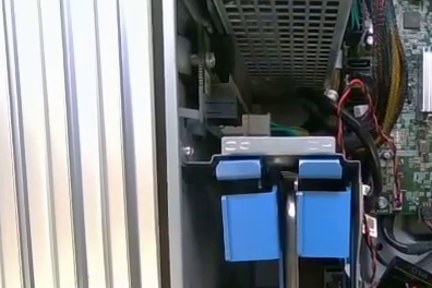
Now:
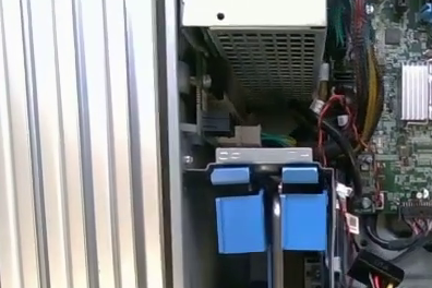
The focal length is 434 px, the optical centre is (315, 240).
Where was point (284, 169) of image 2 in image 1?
[301, 162]
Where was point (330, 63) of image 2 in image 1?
[343, 50]
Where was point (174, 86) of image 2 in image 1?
[172, 62]
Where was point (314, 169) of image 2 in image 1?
[337, 162]
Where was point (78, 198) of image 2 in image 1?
[65, 197]
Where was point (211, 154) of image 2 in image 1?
[215, 145]
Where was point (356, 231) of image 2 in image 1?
[374, 234]
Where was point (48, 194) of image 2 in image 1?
[33, 194]
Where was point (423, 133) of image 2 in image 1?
out of view
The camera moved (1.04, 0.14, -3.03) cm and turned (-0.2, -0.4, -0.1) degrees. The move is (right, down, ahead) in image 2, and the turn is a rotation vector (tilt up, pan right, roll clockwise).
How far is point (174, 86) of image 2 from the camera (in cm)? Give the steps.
In image 1: (172, 62)
Lens distortion: small
Corrected for the turn = (172, 62) rotated by (0.2, 0.4, 0.1) degrees = (175, 60)
Shift in y = 60 − 86 = -26 px
Pixels from centre = 60 − 240 = -180 px
Depth = (focal length × move down − pixels from centre × move ahead) / shift = (434 × 0.14 − (-180) × (-3.03)) / (-26) = (60.76 − 545.4) / (-26) = -484.64 / (-26) = 18.6 cm
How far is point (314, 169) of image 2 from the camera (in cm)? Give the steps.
In image 1: (337, 162)
Lens distortion: small
Corrected for the turn = (337, 162) rotated by (0.2, 0.4, 0.1) degrees = (340, 160)
Shift in x = 340 − 314 = 26 px
Pixels from centre = 340 − 315 = 25 px
Depth = (focal length × move right − pixels from centre × move ahead) / shift = (434 × 1.04 − 25 × (-3.03)) / 26 = (451.36 − (-75.75)) / 26 = 527.11 / 26 = 20.3 cm
